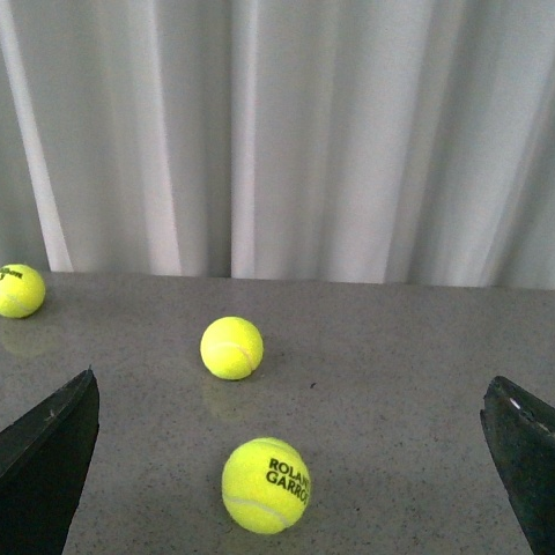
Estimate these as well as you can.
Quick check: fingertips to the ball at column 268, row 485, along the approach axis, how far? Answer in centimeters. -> 13.6
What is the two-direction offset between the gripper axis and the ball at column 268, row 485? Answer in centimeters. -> right 0.8 / down 22.0
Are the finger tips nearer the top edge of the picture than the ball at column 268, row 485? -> yes
